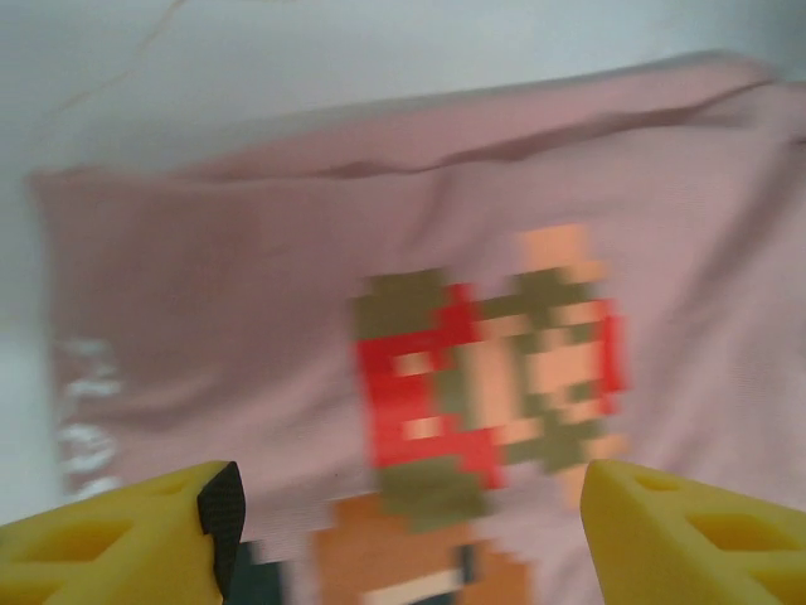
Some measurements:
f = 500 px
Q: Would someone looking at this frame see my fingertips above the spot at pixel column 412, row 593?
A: yes
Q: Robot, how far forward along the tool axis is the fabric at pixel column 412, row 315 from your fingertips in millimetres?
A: 86
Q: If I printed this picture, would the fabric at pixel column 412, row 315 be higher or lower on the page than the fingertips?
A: higher
